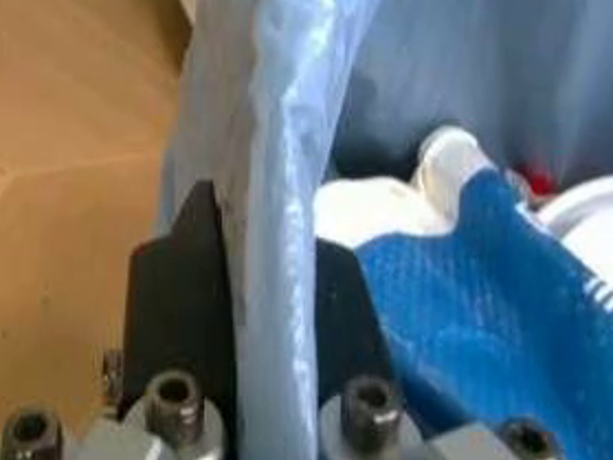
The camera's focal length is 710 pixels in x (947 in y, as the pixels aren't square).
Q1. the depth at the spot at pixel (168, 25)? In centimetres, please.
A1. 63.2cm

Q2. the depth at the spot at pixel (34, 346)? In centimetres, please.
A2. 48.0cm

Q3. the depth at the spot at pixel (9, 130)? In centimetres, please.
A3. 54.8cm

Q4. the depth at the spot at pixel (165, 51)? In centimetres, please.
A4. 61.8cm

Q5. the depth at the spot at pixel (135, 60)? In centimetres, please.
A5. 60.7cm

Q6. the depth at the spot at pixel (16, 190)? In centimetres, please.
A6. 52.7cm

